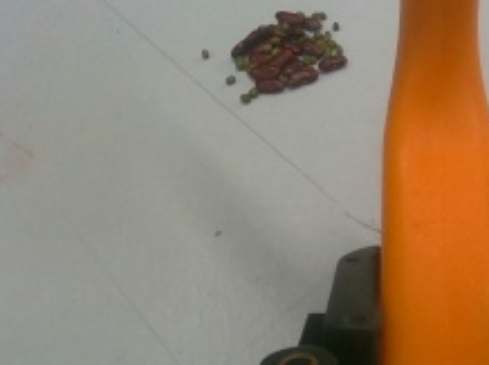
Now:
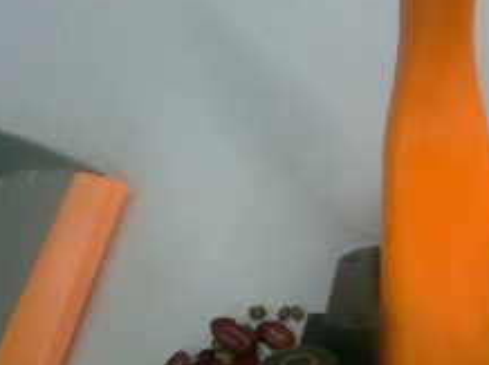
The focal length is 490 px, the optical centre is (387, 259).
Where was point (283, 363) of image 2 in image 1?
on the gripper
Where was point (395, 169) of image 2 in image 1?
moved
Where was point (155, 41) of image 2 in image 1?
out of view
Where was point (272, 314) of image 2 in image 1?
[308, 17]
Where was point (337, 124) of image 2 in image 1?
out of view
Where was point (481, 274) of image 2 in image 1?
moved
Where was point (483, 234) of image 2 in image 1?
moved
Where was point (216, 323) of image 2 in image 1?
[278, 13]
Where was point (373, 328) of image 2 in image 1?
on the gripper
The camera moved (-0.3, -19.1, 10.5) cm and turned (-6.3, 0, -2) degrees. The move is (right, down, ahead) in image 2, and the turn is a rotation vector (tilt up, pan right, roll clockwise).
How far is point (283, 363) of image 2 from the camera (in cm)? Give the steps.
Match in image 1: it moves with the camera, so can't triangulate
Depth ≈ 7.2 cm
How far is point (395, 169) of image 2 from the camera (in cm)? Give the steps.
Match in image 1: it moved, so can't triangulate
Depth ≈ 9.7 cm
